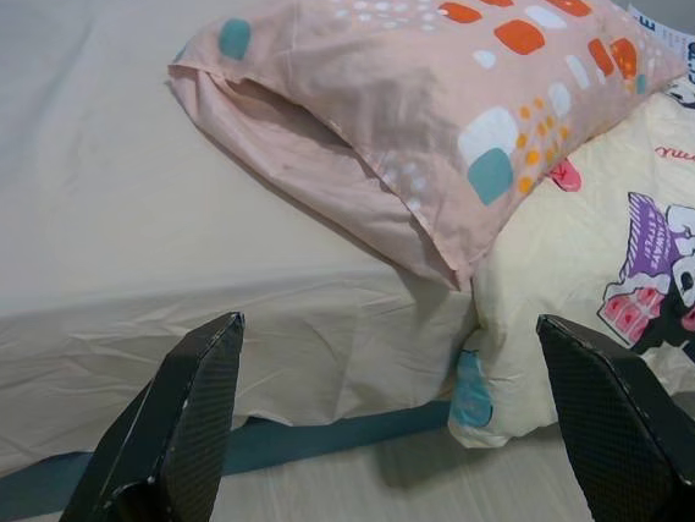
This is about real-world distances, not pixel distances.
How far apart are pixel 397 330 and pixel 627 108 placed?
0.473 metres

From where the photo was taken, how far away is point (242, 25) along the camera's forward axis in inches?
20.90

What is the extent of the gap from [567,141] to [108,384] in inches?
20.63

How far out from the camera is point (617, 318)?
526mm

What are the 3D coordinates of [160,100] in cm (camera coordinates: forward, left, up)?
(56.4, 21.5, 18.7)

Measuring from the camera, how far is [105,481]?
66 mm

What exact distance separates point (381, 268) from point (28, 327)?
1.009ft

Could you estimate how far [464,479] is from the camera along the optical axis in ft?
2.586

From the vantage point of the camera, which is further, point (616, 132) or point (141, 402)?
point (616, 132)

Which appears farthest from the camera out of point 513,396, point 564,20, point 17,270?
point 564,20

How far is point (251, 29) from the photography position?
1.733ft

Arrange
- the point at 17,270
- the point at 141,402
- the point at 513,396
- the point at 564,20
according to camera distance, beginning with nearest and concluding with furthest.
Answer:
the point at 141,402 < the point at 17,270 < the point at 513,396 < the point at 564,20

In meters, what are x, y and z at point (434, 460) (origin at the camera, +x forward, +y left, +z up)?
(0.802, -0.150, -0.335)

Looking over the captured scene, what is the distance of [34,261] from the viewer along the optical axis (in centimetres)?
42.3

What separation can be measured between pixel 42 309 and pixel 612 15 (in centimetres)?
77.1

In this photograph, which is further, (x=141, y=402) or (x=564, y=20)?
(x=564, y=20)

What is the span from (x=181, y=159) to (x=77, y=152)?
0.108 metres

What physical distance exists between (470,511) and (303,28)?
732mm

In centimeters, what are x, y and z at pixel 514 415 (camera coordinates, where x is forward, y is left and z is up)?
(53.0, -19.0, -17.2)

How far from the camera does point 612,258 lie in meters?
0.513

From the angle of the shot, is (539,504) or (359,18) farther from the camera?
(539,504)

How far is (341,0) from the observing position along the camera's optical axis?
507mm

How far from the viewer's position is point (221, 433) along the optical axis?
0.311ft
